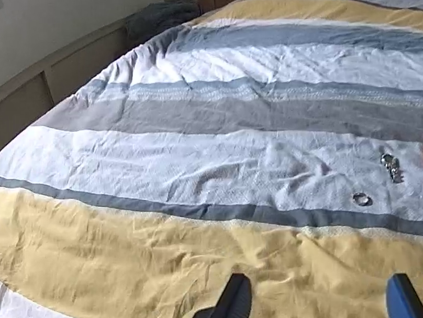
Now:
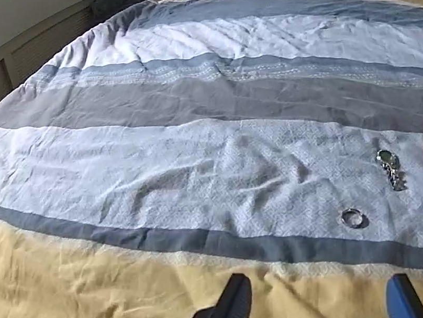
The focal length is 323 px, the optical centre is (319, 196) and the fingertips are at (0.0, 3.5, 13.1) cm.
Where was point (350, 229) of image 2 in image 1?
[359, 206]
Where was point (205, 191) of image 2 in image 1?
[252, 180]
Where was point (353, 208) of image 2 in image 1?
[361, 192]
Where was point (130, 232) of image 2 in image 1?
[194, 207]
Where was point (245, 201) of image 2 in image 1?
[283, 187]
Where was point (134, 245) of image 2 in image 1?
[197, 216]
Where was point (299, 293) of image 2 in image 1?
[321, 245]
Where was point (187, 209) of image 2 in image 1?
[239, 191]
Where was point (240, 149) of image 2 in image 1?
[277, 152]
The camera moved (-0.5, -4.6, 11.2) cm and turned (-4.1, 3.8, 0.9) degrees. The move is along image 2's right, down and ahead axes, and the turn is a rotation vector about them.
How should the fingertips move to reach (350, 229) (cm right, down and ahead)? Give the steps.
Same point in image 1: (359, 206)
Lens distortion: small
Without the rotation = (359, 206) rotated by (4.1, -3.8, -0.9) degrees = (337, 182)
Disparity in y = 182 - 229 = -47 px
Pixels from centre = 182 - 196 = -14 px
Depth = (focal length × move down - pixels from centre × move ahead) / disparity = (323 × (-4.6) - (-14) × 11.2) / (-47) = (-1485.8 - (-156.8)) / (-47) = -1329 / (-47) = 28.3 cm
Right of the camera = (x - centre x) × depth / focal length = (350 - 319) × 28.3 / 323 = 2.7 cm
Down from the camera = (y - centre y) × depth / focal length = (229 - 196) × 28.3 / 323 = 2.9 cm
Offset = (right, down, depth) - fingertips = (2.7, 2.9, 28.3) - (0.0, 3.5, 13.1) = (2.7, -0.6, 15.2) cm
Would the fingertips close on that exact spot? no
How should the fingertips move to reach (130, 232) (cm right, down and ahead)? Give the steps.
Same point in image 1: (194, 207)
Lens distortion: too large to triangulate
Estimated depth ≈ 27.1 cm
Right of the camera ≈ -18.3 cm
Down from the camera ≈ 3.5 cm
Offset = (right, down, depth) - fingertips = (-18.3, 3.5, 27.1) - (0.0, 3.5, 13.1) = (-18.3, 0.0, 14.0) cm
Would the fingertips close on that exact spot? no
